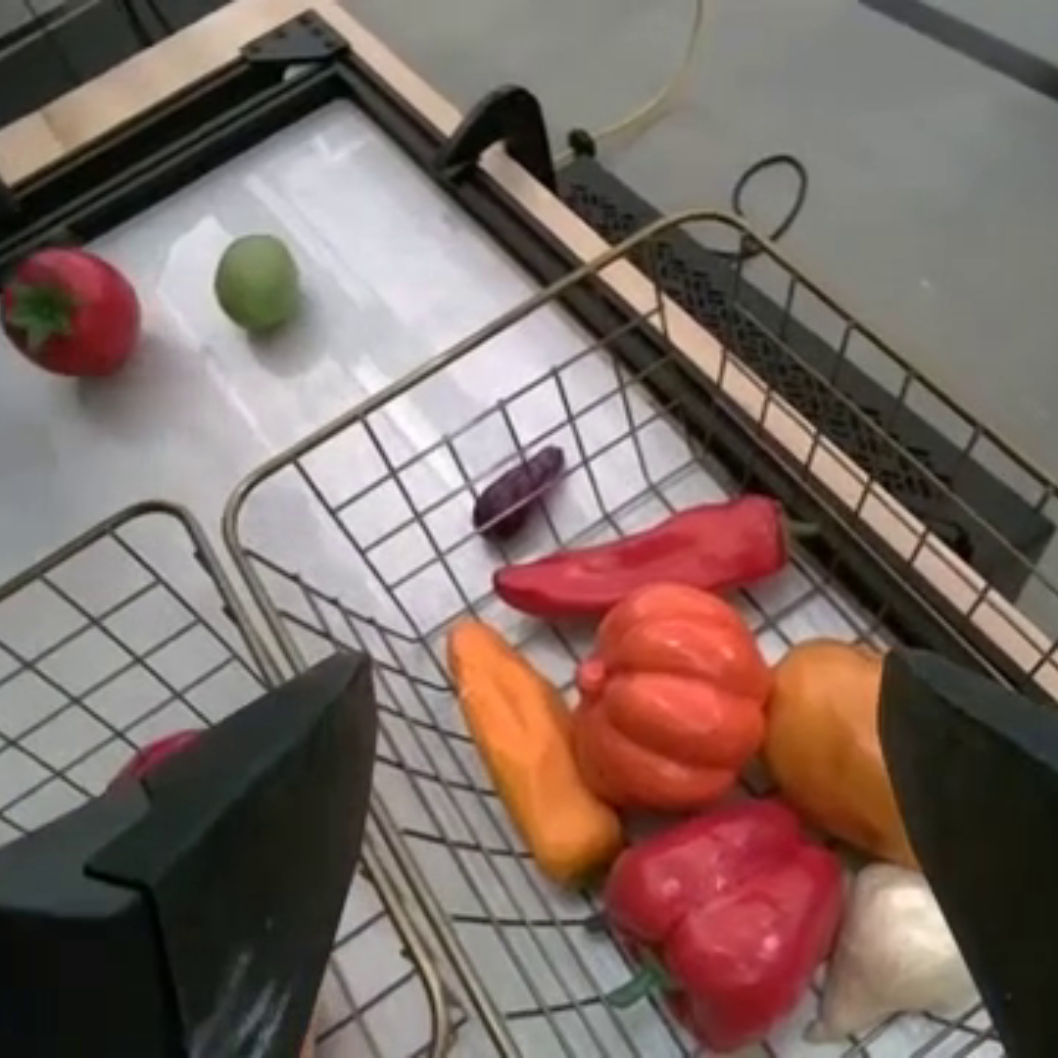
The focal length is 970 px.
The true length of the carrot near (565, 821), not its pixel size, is 12 cm.
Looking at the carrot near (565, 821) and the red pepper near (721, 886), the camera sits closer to the red pepper.
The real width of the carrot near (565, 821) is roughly 3 cm.
